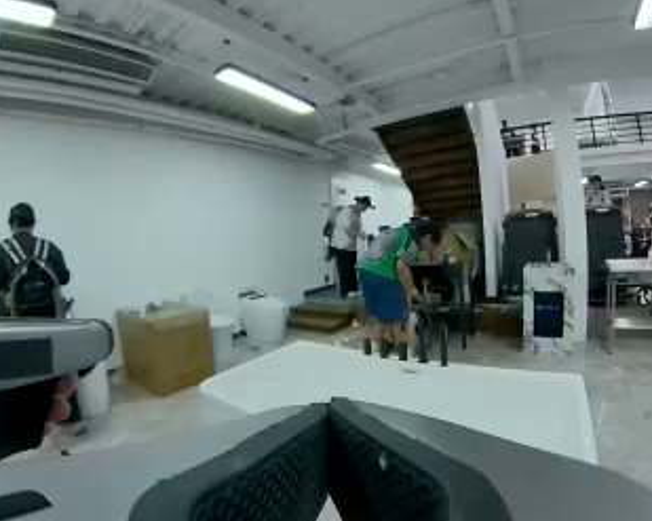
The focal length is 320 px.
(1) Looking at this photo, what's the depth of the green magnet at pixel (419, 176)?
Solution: No green magnet in this image
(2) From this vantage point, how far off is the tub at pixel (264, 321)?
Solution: 3.71 meters
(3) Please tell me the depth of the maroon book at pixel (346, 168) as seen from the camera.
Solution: Can't see any maroon book
